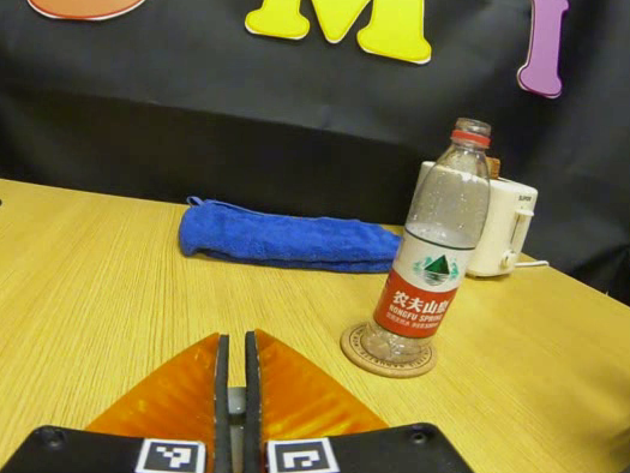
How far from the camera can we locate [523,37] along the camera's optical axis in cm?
61.5

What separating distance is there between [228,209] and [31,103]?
15.85 inches

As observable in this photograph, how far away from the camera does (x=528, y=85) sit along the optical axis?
2.136 ft

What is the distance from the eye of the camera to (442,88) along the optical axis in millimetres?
627

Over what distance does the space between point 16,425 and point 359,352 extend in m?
0.255

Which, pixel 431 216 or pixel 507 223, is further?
pixel 507 223

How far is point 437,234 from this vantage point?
0.264 m

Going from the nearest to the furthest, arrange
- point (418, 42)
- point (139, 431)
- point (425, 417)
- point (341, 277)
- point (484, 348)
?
point (139, 431) → point (425, 417) → point (484, 348) → point (341, 277) → point (418, 42)

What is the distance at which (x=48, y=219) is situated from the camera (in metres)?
0.417

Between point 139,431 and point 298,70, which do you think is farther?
point 298,70

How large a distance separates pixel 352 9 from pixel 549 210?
63.6cm

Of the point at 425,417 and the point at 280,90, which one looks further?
the point at 280,90

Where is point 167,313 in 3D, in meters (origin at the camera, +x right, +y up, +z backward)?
(-0.122, -0.078, -0.305)

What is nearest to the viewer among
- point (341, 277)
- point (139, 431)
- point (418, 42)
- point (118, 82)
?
point (139, 431)

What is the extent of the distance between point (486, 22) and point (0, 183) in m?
0.974

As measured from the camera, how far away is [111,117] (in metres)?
0.523

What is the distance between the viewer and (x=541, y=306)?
1.504 feet

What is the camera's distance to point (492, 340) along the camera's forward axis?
0.361 meters

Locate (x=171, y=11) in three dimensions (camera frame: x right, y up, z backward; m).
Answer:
(-0.222, 0.415, -0.492)

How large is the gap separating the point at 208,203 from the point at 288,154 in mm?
165

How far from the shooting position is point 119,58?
1.619 ft

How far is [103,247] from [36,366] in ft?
0.734

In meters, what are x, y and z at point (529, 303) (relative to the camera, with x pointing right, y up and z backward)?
(0.298, -0.113, -0.466)
